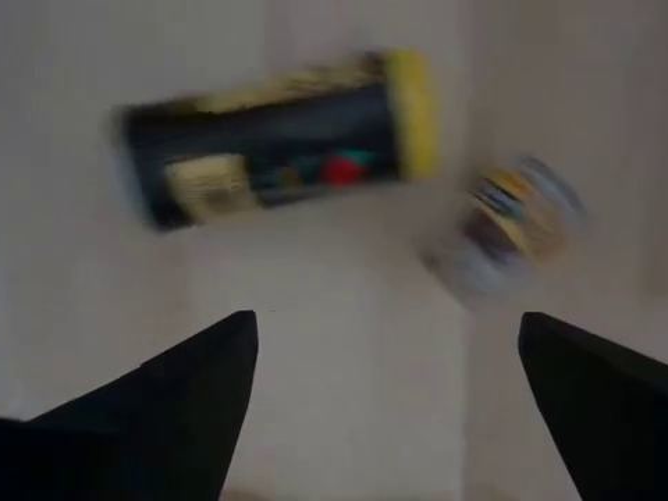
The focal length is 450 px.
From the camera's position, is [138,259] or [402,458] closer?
[138,259]

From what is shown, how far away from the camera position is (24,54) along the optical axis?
0.617 ft

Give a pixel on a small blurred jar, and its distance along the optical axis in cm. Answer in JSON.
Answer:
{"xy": [508, 228], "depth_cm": 16.7}

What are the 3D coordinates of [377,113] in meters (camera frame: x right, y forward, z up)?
(0.015, 0.149, 0.045)

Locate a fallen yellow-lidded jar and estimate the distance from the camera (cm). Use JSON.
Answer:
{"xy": [280, 132], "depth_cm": 15.0}

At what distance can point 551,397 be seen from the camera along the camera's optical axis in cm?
8.9

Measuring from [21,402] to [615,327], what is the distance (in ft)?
0.980

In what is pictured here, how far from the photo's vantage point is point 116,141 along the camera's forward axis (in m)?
0.196

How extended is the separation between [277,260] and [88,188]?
0.292 ft

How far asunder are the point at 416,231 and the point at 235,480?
16.1 centimetres

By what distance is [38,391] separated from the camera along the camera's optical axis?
223mm

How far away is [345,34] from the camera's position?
0.615 feet

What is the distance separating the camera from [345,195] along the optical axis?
203mm

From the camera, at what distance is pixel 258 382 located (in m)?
0.224

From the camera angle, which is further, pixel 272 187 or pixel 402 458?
pixel 402 458

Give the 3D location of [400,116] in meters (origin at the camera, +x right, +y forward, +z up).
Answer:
(0.022, 0.150, 0.045)

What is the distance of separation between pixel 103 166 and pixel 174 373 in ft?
0.521

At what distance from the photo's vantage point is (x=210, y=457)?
0.079m

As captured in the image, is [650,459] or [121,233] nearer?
[650,459]
